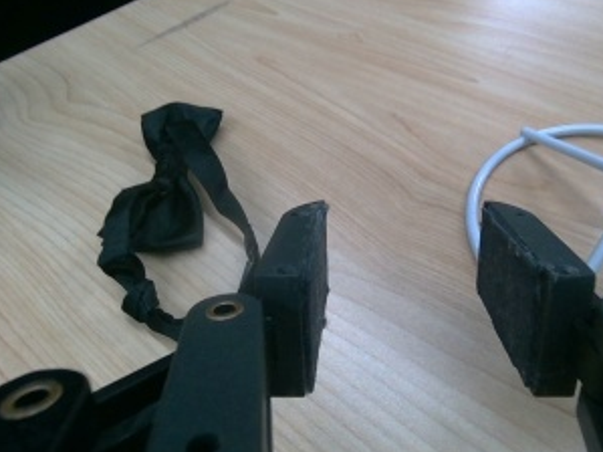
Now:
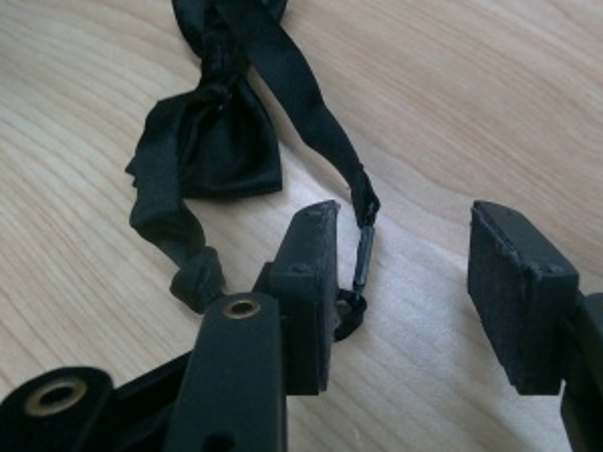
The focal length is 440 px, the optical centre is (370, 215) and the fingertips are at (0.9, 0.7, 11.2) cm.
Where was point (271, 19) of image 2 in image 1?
[201, 135]
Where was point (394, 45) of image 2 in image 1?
[290, 150]
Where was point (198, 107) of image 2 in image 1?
[147, 192]
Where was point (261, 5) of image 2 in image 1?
[195, 127]
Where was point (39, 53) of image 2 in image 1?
[43, 157]
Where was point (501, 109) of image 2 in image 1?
[354, 191]
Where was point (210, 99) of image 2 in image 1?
[156, 187]
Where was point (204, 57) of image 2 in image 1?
[158, 160]
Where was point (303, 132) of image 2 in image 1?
[216, 207]
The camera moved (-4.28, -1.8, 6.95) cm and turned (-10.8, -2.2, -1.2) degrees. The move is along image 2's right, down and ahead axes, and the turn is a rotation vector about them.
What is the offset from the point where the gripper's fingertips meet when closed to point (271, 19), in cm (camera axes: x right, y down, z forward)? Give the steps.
Match in image 1: (201, 135)
Lens distortion: small
With the camera's turn undone = (201, 135) rotated by (10.8, 2.2, 1.2) degrees = (214, 43)
Disparity in x = 214 − 271 = -57 px
Pixels from centre = 214 − 370 = -156 px
Depth = (focal length × move right − pixels from centre × move ahead) ÷ disparity = (440 × (-4.28) − (-156) × 6.95) ÷ (-57) = (-1883.2 − (-1084.2)) ÷ (-57) = -799 ÷ (-57) = 14.0 cm
Right of the camera = (x − centre x) × depth ÷ focal length = (271 − 370) × 14.0 ÷ 440 = -3.1 cm
Down from the camera = (y − centre y) × depth ÷ focal length = (19 − 215) × 14.0 ÷ 440 = -6.2 cm
Offset = (right, down, depth) − fingertips = (-3.1, -6.2, 14.0) − (0.9, 0.7, 11.2) = (-4.0, -6.9, 2.8) cm
Between the fingers? no
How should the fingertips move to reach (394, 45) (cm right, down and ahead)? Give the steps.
Match in image 1: (290, 150)
Lens distortion: small
With the camera's turn undone = (290, 150) rotated by (10.8, 2.2, 1.2) degrees = (306, 61)
Disparity in x = 306 − 394 = -88 px
Pixels from centre = 306 − 370 = -64 px
Depth = (focal length × move right − pixels from centre × move ahead) ÷ disparity = (440 × (-4.28) − (-64) × 6.95) ÷ (-88) = (-1883.2 − (-444.8)) ÷ (-88) = -1438.4 ÷ (-88) = 16.3 cm
Right of the camera = (x − centre x) × depth ÷ focal length = (394 − 370) × 16.3 ÷ 440 = 0.9 cm
Down from the camera = (y − centre y) × depth ÷ focal length = (45 − 215) × 16.3 ÷ 440 = -6.3 cm
Offset = (right, down, depth) − fingertips = (0.9, -6.3, 16.3) − (0.9, 0.7, 11.2) = (0.0, -7.0, 5.1) cm
Between the fingers? no
